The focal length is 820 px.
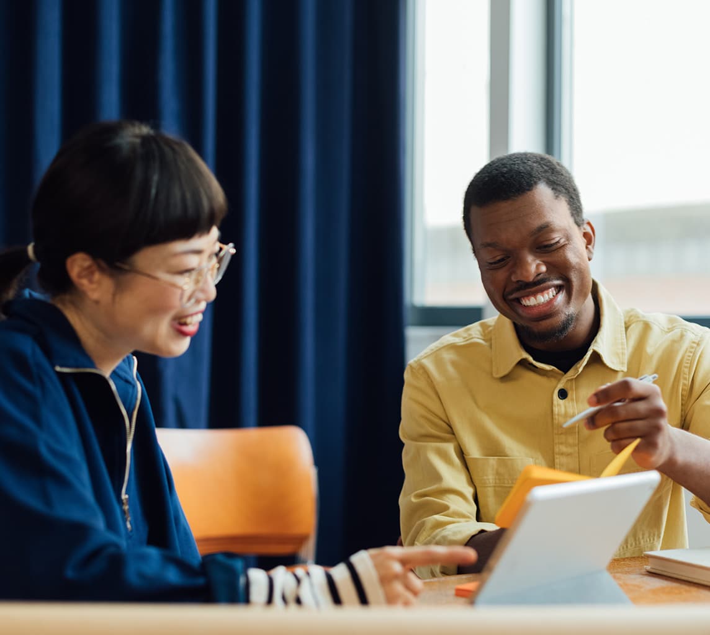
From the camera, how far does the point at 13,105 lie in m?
2.03

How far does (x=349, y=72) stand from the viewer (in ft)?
8.89

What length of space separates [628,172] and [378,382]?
1032 mm

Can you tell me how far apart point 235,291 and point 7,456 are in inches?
66.1

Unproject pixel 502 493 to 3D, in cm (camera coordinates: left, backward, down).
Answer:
(-27, -151, 33)

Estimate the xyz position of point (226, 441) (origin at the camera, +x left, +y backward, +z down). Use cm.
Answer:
(29, -187, 28)

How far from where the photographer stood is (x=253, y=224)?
2.45 meters

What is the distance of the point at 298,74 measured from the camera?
2.56 meters

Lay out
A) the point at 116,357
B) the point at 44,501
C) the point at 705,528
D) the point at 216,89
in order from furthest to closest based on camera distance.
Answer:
the point at 216,89 > the point at 705,528 > the point at 116,357 > the point at 44,501

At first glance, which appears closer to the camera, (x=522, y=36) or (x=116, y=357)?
(x=116, y=357)

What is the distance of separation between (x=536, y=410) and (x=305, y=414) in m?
1.12

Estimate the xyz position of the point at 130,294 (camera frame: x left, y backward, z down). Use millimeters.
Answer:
(272, -994, -27)

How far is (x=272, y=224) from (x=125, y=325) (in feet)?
5.33

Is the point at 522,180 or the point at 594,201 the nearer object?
the point at 522,180

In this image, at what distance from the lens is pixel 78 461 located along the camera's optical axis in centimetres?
85

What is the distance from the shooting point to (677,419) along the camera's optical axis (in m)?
1.52

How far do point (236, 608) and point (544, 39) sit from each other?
2.56 metres

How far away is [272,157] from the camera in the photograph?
2596mm

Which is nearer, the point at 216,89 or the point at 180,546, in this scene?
the point at 180,546

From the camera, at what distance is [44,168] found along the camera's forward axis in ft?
6.60

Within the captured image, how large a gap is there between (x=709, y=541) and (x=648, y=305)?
729mm

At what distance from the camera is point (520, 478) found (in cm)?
88

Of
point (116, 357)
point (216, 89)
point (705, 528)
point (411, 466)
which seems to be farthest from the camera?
point (216, 89)
